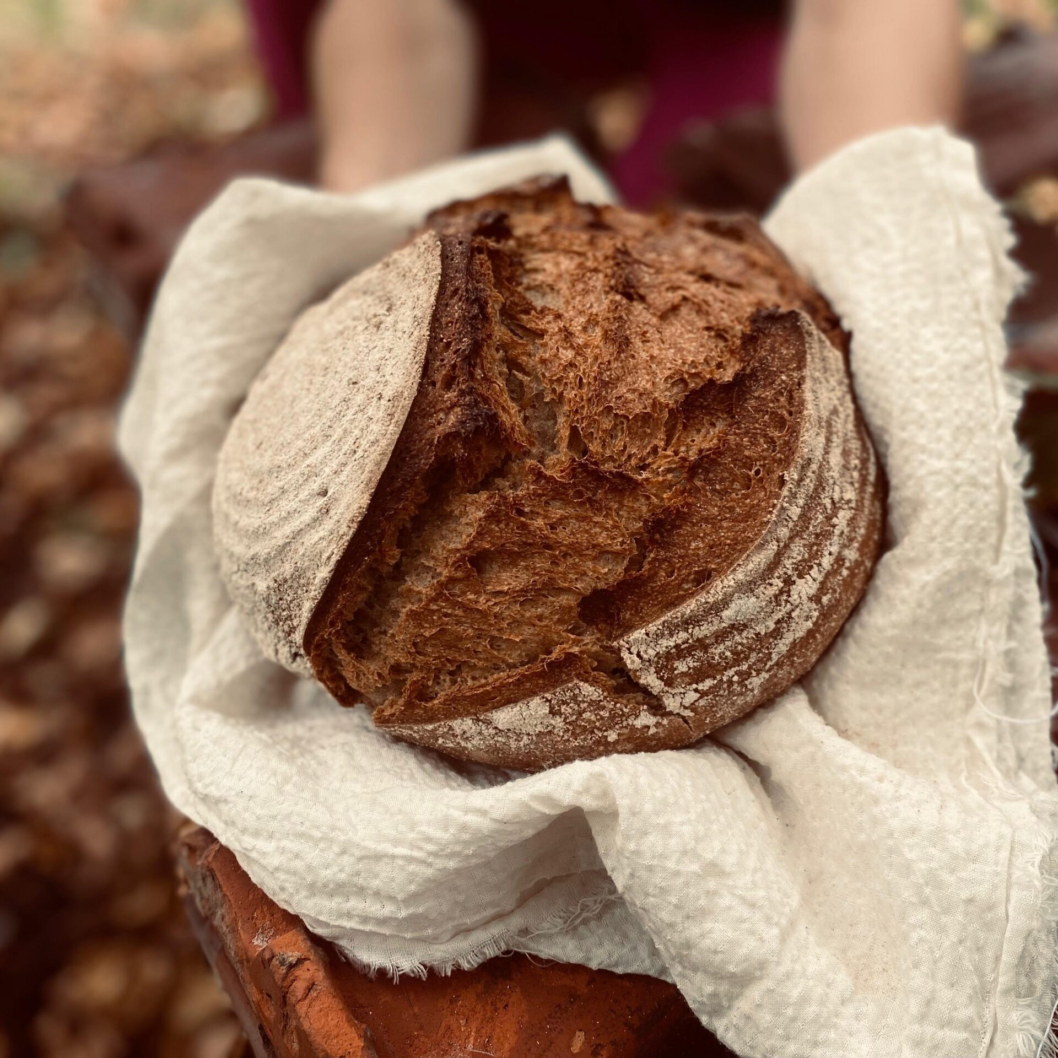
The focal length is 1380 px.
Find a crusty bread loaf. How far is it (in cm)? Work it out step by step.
Location: (554, 481)
Edge pixels: (220, 534), (865, 434)
Span in the image = √((865 - 220)² + (534 - 434)²) = 653 px
Actual span ≈ 21.5 cm
Distance = focal length · actual span / span in the image = 1380 · 21.5 / 653 = 45.4 cm
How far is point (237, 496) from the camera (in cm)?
47.8
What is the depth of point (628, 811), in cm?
42.7
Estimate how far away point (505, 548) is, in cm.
44.5
